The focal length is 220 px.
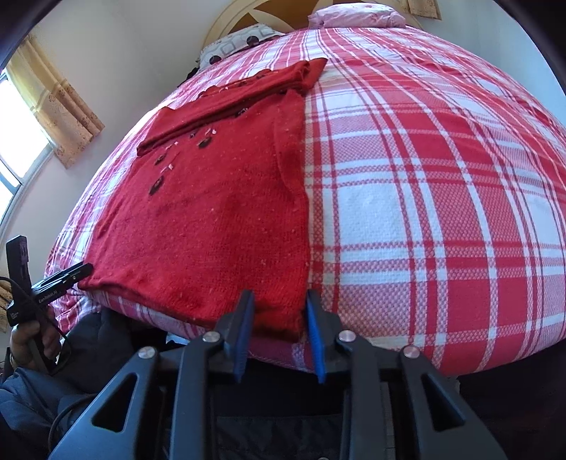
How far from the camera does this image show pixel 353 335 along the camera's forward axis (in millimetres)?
74

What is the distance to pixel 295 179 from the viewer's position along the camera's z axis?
0.152m

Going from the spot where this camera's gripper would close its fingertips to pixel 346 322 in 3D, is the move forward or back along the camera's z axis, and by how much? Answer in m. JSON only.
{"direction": "back", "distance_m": 0.023}

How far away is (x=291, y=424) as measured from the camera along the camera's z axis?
0.399 ft

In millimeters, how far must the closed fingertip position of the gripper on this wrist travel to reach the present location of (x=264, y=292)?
14

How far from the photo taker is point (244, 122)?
0.804ft

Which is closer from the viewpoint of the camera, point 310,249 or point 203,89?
point 310,249

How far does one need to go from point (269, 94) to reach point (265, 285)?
0.871ft

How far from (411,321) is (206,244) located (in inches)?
5.68

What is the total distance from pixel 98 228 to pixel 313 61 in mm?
472

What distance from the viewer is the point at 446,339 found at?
0.258ft

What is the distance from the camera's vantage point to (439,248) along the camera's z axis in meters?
0.101

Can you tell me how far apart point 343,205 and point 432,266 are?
7.0cm

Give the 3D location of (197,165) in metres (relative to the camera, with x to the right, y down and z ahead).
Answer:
(-0.090, -0.087, 0.225)

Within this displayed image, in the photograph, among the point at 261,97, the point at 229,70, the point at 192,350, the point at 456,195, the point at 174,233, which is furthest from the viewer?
the point at 229,70

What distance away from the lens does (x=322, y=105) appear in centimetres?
20.7

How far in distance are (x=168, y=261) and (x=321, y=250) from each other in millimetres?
124

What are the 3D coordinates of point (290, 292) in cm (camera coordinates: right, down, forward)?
(0.7, 2.7, 11.5)

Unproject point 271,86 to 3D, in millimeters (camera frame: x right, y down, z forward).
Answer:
(-8, -216, 246)

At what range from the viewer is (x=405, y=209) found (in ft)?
0.390

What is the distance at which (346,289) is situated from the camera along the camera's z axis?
114mm

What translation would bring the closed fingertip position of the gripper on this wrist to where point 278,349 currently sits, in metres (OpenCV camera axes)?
(0.000, 0.028, -0.011)

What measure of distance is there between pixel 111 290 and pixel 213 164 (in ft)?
0.584

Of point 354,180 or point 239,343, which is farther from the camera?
point 354,180

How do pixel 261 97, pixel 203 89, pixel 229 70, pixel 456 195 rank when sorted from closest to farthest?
pixel 456 195
pixel 261 97
pixel 203 89
pixel 229 70

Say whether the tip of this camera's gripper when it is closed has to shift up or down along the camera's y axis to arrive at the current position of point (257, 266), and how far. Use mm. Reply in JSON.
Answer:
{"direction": "up", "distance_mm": 21}
